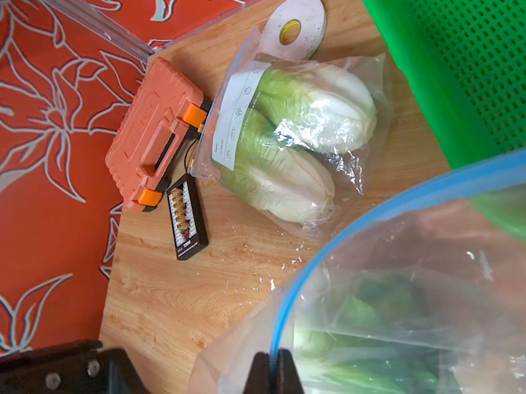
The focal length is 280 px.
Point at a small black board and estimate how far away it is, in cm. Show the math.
Position in the image: (186, 217)
Edge pixels: (180, 178), (193, 255)
Size in the image = √((193 − 180)² + (255 − 178)²) = 78 px
Actual size ≈ 14.5 cm
Depth = focal length × actual size ÷ size in the image = 280 × 14.5 ÷ 78 = 52.1 cm
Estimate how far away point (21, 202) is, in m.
0.587
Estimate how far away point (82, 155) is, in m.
0.677
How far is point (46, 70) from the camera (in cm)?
62.1
